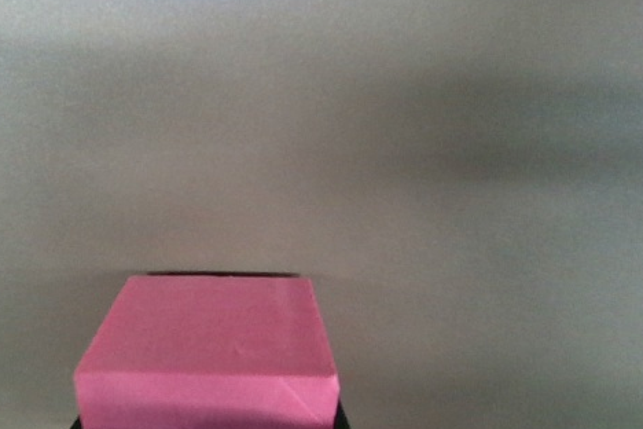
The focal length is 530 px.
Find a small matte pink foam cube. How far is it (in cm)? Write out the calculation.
Location: (208, 377)
Endpoints: (81, 415), (333, 415)
Span in the image = 333 - 81 = 252 px
Actual span ≈ 5.9 cm
Distance from the camera = focal length * actual span / span in the image = 530 * 5.9 / 252 = 12.4 cm
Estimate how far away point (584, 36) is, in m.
0.151
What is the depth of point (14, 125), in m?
0.161
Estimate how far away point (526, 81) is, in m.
0.156
